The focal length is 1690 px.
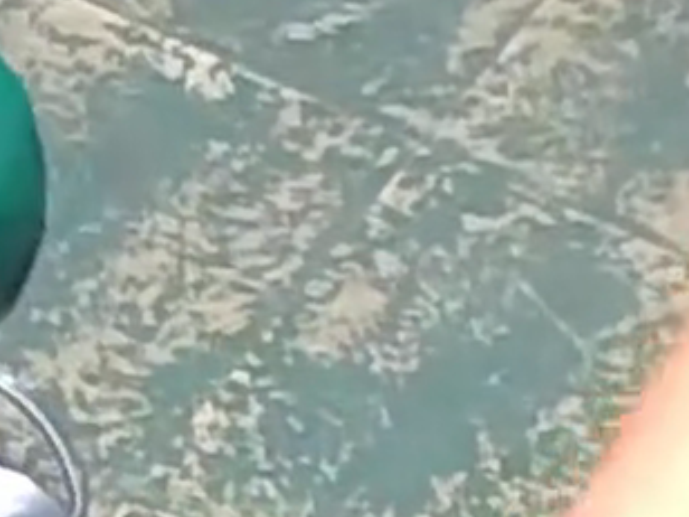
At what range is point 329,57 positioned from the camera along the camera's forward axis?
1.771 metres

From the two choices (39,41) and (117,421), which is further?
(39,41)

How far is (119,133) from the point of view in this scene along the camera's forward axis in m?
1.678

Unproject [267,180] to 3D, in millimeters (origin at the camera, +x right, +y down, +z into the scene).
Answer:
(-76, -76, 1669)

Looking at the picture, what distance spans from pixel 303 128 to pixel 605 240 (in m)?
0.314

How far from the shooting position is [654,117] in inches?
68.14

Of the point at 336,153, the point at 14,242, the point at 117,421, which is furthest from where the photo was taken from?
the point at 336,153

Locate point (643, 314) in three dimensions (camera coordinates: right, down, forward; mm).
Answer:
(267, 52, 1564)

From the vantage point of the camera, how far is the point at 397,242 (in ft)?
5.304

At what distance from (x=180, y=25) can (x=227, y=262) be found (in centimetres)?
33.0

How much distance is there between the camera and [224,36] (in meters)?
1.794

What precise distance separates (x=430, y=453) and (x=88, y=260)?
378mm

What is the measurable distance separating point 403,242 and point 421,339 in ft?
0.372

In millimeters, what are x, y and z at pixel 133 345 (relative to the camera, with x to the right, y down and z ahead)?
(-191, 78, 1528)

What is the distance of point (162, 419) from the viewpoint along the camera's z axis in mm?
1478

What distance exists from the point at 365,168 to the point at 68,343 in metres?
0.347

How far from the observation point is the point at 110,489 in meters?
1.427

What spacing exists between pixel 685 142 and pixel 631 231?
0.129 meters

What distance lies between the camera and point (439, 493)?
4.733ft

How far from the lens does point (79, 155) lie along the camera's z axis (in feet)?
5.441

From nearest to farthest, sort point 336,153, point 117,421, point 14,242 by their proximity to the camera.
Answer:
point 14,242 → point 117,421 → point 336,153

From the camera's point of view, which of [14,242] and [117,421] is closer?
[14,242]
